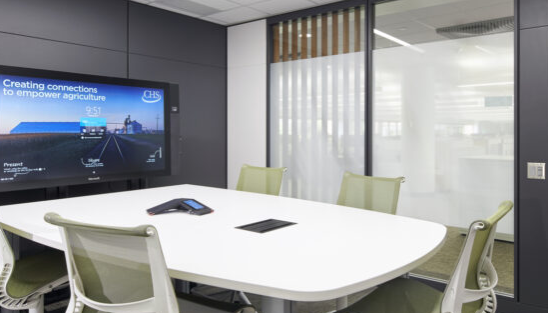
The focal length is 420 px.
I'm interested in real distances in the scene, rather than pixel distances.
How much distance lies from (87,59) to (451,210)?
11.6ft

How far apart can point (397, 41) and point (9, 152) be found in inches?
132

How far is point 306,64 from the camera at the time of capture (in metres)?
4.51

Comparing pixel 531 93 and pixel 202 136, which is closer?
pixel 531 93

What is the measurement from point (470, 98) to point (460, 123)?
0.72ft

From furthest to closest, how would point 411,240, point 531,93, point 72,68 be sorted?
point 72,68 > point 531,93 > point 411,240

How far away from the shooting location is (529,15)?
10.1 feet

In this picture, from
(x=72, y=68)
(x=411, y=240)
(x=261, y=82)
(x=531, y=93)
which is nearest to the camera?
(x=411, y=240)

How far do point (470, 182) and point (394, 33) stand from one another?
152 centimetres

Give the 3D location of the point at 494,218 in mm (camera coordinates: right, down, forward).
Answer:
(788, 221, 1453)

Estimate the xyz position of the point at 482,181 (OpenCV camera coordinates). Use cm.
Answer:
(173, 21, 339)

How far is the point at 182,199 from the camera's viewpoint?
8.87 feet

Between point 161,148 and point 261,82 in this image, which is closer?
point 161,148

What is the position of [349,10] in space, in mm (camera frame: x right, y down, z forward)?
(768, -1465, 4215)

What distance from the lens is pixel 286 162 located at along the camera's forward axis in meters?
4.74

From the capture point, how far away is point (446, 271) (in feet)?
12.2

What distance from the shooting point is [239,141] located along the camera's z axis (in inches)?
203

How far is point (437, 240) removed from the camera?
1.84 m

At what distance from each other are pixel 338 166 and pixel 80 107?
7.99 feet

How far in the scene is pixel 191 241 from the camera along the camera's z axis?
185 centimetres

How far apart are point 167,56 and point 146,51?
25 cm

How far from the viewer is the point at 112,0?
4.16 meters
